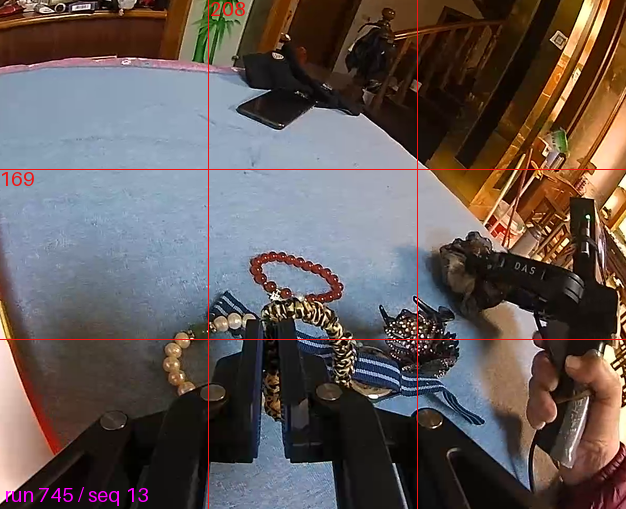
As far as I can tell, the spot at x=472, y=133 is 171 cm from the camera.
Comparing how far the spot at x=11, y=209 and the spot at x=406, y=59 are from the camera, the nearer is the spot at x=11, y=209.
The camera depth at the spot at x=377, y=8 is 374 cm.
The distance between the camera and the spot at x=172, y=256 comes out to 21 cm.
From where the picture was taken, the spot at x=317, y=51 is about 410 cm away.
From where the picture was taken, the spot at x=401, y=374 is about 20 cm away.
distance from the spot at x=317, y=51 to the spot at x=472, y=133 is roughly 341 cm
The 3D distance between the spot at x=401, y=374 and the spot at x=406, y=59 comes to 326 cm.
